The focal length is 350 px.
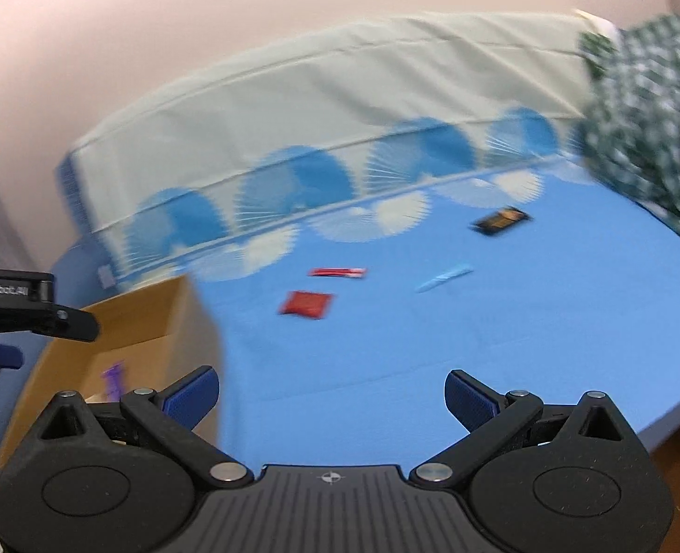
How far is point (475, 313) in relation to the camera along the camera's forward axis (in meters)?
0.46

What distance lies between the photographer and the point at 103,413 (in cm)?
7.5

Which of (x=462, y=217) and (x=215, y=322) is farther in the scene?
(x=462, y=217)

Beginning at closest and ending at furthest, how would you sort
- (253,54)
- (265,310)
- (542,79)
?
(265,310), (253,54), (542,79)

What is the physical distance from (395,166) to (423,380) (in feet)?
1.69

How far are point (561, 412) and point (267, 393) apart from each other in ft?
1.32

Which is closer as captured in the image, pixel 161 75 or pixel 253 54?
pixel 253 54

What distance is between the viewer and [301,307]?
0.56 m

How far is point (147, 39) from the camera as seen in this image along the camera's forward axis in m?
0.65

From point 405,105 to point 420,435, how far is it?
65.9 centimetres

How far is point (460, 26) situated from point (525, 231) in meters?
0.52

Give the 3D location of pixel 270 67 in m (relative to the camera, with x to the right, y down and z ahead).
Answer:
(-0.147, -0.451, 0.646)

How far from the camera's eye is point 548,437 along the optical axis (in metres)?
0.08

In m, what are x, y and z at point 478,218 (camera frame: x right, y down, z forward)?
(0.276, -0.118, 0.657)

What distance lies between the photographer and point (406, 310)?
1.648 ft

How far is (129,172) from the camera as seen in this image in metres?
0.68

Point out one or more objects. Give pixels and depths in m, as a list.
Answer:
- red packet (306, 303): 0.565 m

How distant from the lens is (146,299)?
50.0 centimetres
